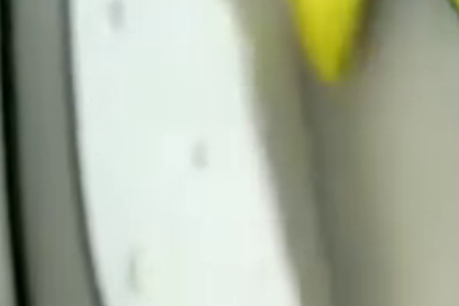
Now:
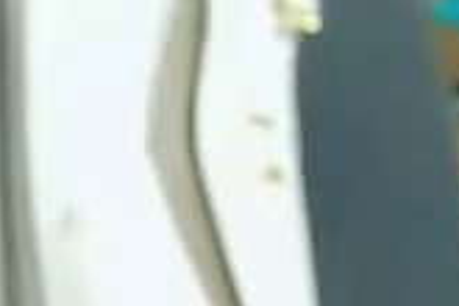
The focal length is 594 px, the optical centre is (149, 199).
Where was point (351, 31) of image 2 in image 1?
hidden
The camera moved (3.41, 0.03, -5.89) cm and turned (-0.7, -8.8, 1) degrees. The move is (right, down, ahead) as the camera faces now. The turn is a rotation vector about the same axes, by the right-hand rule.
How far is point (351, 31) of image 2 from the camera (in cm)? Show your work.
Match in image 1: hidden, so can't triangulate
Estimated depth ≈ 39.4 cm
